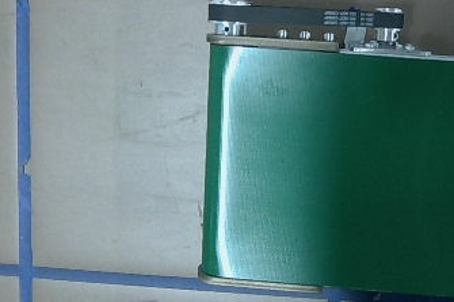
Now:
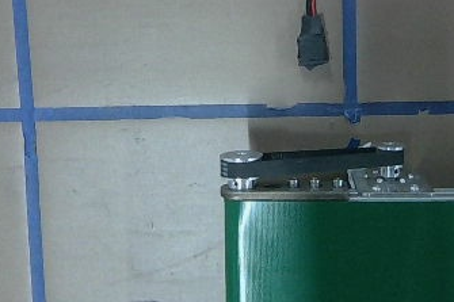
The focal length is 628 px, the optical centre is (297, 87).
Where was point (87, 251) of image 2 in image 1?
[74, 106]
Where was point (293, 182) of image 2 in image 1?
[283, 32]
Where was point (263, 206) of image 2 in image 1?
[250, 53]
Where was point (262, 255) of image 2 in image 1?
[246, 103]
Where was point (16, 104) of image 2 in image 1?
out of view
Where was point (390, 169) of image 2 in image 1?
[388, 32]
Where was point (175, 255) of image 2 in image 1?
[163, 117]
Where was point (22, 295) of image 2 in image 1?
[8, 147]
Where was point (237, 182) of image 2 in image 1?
[224, 26]
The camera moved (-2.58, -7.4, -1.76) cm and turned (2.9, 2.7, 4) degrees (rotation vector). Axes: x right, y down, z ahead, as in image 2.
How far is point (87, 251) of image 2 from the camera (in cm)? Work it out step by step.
Same point in image 1: (74, 106)
Lens distortion: small
With the camera's turn undone = (74, 106) rotated by (-2.9, -2.7, -4) degrees = (42, 155)
Shift in y = 155 − 251 = -96 px
Pixels from centre = 155 − 87 = 68 px
Depth = (focal length × move down − pixels from centre × move ahead) / shift = (628 × (-7.4) − 68 × (-1.76)) / (-96) = (-4647.2 − (-119.68)) / (-96) = -4527.52 / (-96) = 47.2 cm
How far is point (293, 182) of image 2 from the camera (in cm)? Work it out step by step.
Same point in image 1: (283, 32)
Lens distortion: small
With the camera's turn undone = (283, 32) rotated by (-2.9, -2.7, -4) degrees = (251, 66)
Shift in y = 66 − 182 = -116 px
Pixels from centre = 66 − 87 = -21 px
Depth = (focal length × move down − pixels from centre × move ahead) / shift = (628 × (-7.4) − (-21) × (-1.76)) / (-116) = (-4647.2 − 36.96) / (-116) = -4684.16 / (-116) = 40.4 cm
